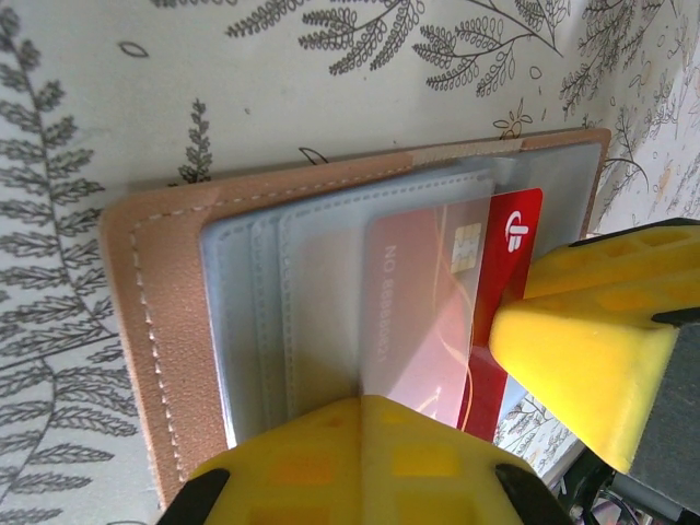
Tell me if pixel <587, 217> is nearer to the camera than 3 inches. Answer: No
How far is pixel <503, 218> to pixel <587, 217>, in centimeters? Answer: My estimate is 7.5 centimeters.
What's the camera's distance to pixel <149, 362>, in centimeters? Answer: Close to 6.7 centimeters.
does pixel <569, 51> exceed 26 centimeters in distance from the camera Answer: No
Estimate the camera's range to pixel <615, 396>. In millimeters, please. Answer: It's roughly 87 millimeters from the lens.
